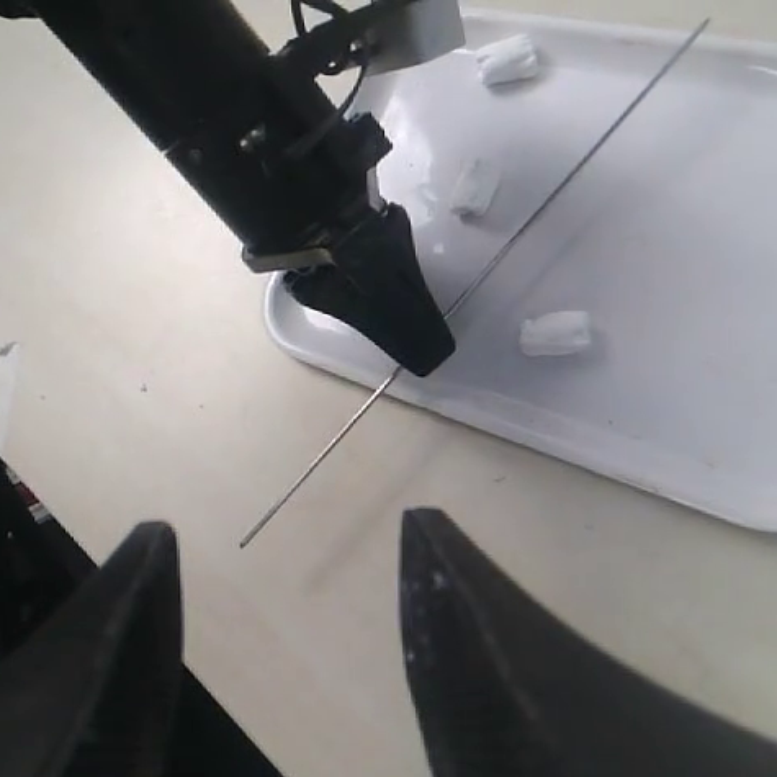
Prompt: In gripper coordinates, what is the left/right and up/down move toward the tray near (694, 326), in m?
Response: 0.174 metres right; 0.032 metres down

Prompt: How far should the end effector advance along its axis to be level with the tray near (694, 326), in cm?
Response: 22.0 centimetres

